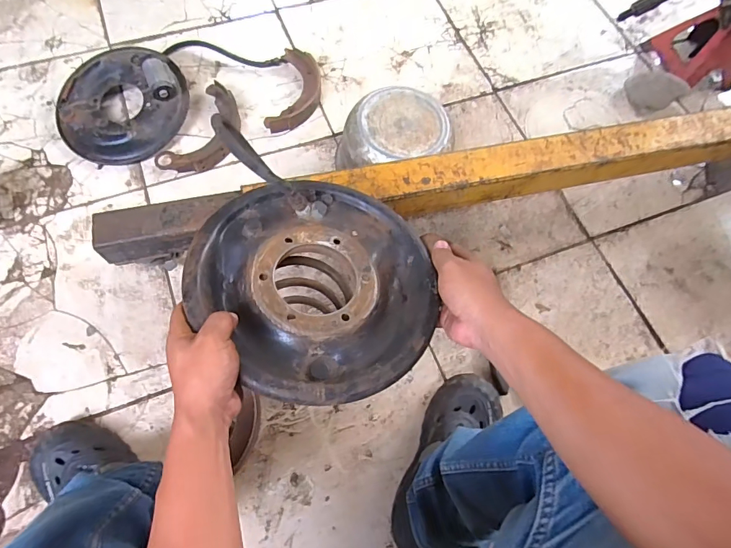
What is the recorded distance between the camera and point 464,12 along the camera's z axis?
3.521ft

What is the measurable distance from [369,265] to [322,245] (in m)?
0.059

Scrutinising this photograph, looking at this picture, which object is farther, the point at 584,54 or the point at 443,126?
the point at 584,54

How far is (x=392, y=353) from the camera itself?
0.434m

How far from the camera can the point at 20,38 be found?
2.938 ft

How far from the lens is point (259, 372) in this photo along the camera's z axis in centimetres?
38.3

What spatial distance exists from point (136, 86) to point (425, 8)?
0.715m

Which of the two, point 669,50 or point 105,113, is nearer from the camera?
point 105,113

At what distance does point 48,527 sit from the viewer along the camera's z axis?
0.372 m

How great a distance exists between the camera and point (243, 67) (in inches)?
37.05

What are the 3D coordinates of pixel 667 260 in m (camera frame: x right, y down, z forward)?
(0.587, -0.027, 0.882)

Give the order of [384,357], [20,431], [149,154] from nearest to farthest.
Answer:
[384,357]
[20,431]
[149,154]

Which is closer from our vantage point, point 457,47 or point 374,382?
point 374,382

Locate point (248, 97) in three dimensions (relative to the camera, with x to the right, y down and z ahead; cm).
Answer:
(-26.0, -39.1, 92.0)

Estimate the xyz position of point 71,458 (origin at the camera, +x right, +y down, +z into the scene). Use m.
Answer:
(-0.424, 0.265, 0.577)

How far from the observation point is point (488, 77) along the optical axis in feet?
3.311

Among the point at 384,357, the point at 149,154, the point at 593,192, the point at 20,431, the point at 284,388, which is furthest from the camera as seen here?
the point at 593,192

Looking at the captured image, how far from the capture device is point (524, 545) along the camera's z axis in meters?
0.351

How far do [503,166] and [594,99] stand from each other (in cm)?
46.3

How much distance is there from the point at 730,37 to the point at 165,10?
4.067ft

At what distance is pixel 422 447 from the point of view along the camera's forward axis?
0.667m

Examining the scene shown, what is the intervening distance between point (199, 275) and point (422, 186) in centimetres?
39.8

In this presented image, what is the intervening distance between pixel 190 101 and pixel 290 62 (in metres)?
0.240
